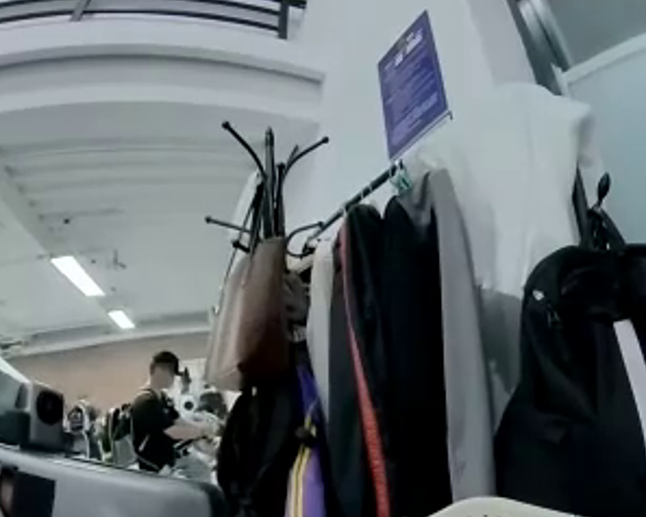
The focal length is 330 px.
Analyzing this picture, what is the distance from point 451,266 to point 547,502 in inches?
14.11

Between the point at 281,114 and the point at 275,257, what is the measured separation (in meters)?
1.369

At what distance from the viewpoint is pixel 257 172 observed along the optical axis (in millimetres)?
1082

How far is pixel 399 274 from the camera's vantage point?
602mm

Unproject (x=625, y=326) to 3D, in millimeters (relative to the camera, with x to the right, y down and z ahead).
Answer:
(385, 58, 311)

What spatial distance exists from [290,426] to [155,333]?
557.4cm

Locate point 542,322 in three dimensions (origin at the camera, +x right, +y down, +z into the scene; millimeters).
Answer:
(243, 58, 313)

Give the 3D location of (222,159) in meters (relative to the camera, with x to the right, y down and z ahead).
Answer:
(-0.728, -0.733, 2.569)

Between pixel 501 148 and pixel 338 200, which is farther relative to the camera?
pixel 338 200

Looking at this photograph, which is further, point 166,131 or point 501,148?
point 166,131

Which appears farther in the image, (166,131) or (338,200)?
(166,131)

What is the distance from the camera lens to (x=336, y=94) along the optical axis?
1.700 m

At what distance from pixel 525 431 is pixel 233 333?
1.863 feet

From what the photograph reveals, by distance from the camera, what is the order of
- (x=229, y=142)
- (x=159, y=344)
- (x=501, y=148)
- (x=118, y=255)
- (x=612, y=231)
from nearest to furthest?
1. (x=612, y=231)
2. (x=501, y=148)
3. (x=229, y=142)
4. (x=118, y=255)
5. (x=159, y=344)

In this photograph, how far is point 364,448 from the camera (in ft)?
1.738

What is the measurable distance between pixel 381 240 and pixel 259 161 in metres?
0.473

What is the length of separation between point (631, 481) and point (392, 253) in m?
0.526

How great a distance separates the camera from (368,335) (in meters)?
0.585

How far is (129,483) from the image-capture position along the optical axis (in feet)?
0.301

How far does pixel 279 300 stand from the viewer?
2.197ft

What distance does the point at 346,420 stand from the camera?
0.563 m

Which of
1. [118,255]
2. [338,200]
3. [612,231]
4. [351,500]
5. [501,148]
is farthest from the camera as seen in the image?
[118,255]

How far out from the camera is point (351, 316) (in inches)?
23.97
